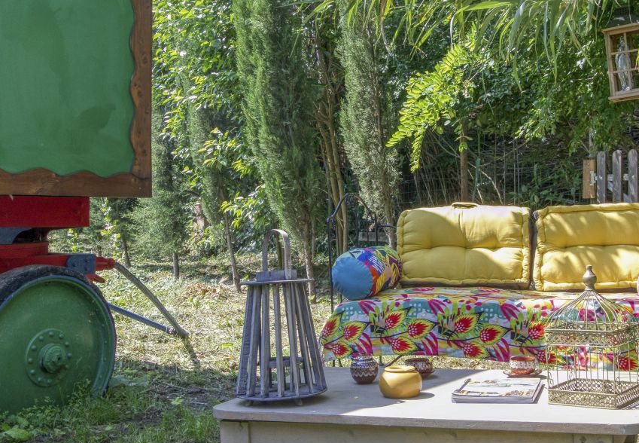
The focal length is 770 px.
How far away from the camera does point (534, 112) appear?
531 cm

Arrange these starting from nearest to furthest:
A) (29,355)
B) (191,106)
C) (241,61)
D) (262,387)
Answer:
(262,387), (29,355), (241,61), (191,106)

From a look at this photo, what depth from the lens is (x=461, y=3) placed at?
3.16 metres

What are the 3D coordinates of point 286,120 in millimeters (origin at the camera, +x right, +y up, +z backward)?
(-317, 974, -7425)

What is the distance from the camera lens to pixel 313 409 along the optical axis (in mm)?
2502

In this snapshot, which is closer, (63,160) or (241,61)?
(63,160)

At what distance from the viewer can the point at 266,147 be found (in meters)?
7.45

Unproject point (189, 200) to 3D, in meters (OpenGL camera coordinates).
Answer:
(-1.77, 0.28, -10.58)

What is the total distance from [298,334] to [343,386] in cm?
33

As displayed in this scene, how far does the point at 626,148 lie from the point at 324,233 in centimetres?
317

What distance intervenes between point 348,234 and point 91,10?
14.8 feet

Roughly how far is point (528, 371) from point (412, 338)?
106cm

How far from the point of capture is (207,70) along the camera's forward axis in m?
8.79

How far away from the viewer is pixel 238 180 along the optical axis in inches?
371

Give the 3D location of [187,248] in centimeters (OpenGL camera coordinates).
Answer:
(-192, -40, -1129)

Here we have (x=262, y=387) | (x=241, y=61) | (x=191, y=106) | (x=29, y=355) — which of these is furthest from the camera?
(x=191, y=106)

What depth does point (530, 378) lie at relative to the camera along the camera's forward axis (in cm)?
285

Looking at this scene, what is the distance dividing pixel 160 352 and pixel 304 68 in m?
3.28

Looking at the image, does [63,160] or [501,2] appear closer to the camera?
[501,2]

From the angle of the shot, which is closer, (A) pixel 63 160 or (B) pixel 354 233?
(A) pixel 63 160

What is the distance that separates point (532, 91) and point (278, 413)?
4.08m

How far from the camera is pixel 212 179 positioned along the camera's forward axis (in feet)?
29.9

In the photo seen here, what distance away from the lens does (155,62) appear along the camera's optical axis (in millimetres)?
11570
